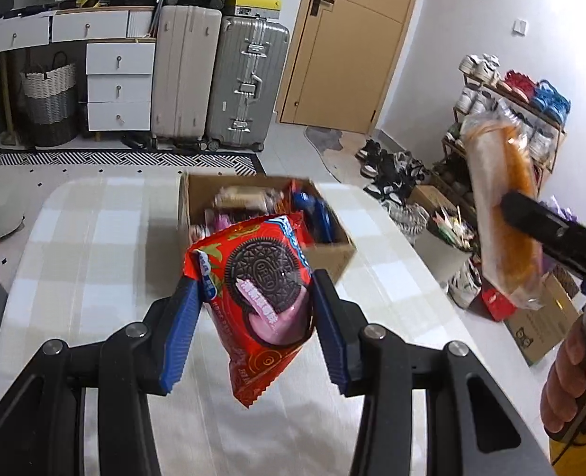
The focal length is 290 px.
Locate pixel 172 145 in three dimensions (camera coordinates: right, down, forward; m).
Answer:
(-0.656, -0.500, 1.445)

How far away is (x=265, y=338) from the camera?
0.105 meters

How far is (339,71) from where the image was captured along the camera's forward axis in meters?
1.976

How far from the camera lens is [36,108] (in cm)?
95.2

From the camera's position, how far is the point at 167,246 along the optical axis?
16.54 inches

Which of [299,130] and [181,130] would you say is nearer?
[181,130]

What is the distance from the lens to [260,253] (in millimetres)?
113

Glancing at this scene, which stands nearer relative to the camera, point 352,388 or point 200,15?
point 352,388

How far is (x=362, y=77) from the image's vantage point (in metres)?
2.076

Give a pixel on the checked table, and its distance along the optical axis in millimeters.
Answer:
[89,263], 348 millimeters

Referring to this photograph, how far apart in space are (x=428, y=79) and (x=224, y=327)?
7.930 feet

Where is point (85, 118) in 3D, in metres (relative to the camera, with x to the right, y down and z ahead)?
(-1.118, -0.626, 1.193)

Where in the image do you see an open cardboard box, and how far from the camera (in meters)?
[330, 253], 0.355 meters

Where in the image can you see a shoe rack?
(510, 102)

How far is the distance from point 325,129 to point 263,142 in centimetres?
83.9

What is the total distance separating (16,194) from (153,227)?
106.2cm

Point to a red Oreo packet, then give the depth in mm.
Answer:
[265,295], 108 mm

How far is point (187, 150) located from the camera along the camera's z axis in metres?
1.449

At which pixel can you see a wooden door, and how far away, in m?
(359, 22), 1.706 m

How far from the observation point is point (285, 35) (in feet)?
3.922

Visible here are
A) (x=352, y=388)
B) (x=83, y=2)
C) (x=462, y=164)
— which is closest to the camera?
(x=352, y=388)

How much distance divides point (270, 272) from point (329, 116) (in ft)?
7.830
